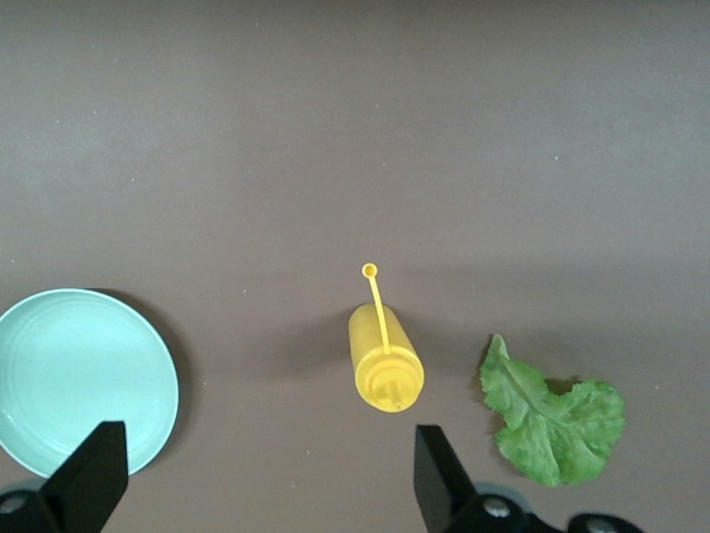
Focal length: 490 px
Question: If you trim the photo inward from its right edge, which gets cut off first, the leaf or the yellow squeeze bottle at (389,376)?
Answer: the leaf

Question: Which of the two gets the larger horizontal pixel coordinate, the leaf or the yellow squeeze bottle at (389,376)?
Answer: the leaf

